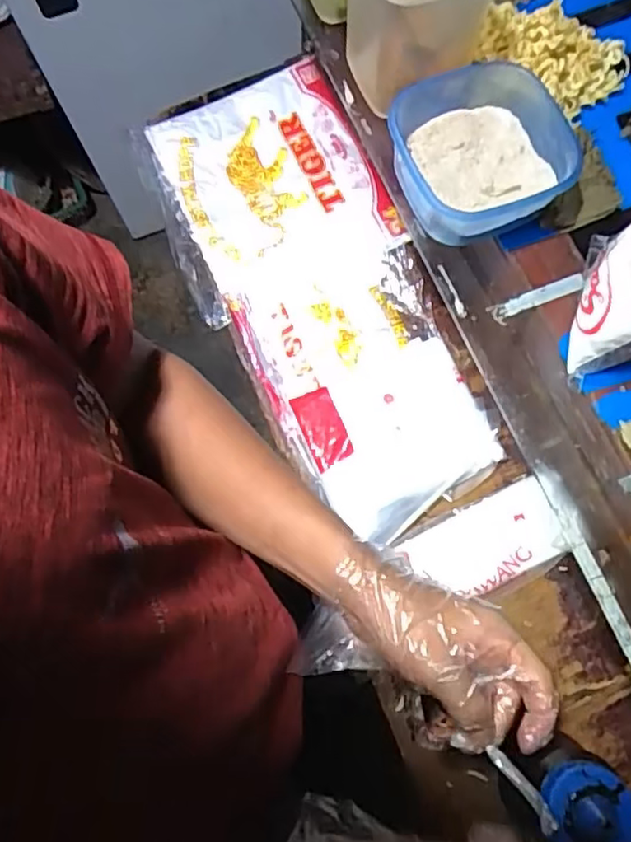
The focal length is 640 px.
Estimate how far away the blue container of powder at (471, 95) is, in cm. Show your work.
Edge pixels: (397, 179), (563, 112)
Real size ≈ 13.6 cm
Apparent size = √((563 − 397)² + (179 − 112)²) = 179 px
Distance = focal length × real size / apparent size = 640 × 13.6 / 179 = 48.6 cm
